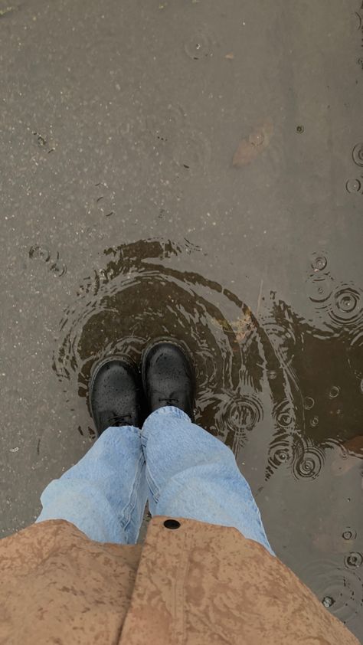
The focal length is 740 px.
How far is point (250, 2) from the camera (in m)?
1.448
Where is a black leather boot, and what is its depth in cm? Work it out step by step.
Position in the image: (168, 378)
Opposite edges: (156, 342), (191, 420)
Apparent size = √((191 - 156)² + (420 - 342)²) = 85 px
Actual size ≈ 16.9 cm
Distance = focal length × actual size / apparent size = 740 × 16.9 / 85 = 147.1 cm
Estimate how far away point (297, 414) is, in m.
1.510
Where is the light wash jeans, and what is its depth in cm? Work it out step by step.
Position in the image: (156, 478)
Opposite edges: (44, 492), (243, 478)
Apparent size = √((243 - 44)² + (492 - 478)²) = 199 px
Actual size ≈ 34.4 cm
Distance = focal length × actual size / apparent size = 740 × 34.4 / 199 = 127.9 cm
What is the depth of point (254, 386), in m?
1.504
